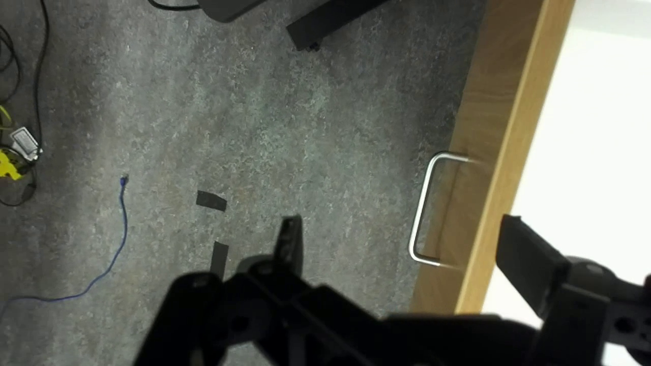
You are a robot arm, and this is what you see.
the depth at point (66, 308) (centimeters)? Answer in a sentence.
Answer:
In this image, the depth of point (66, 308) is roughly 135.8 cm.
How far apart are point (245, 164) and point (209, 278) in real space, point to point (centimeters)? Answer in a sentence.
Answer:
The distance of point (245, 164) from point (209, 278) is about 107.4 cm.
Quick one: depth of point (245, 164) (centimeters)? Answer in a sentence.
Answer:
Seen from the camera, point (245, 164) lies at a depth of 115.8 cm.
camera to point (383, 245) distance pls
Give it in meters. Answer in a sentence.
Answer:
The distance between the lens and point (383, 245) is 1.152 m.
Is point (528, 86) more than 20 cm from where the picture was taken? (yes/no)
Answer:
Yes.
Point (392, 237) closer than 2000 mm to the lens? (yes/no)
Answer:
Yes.
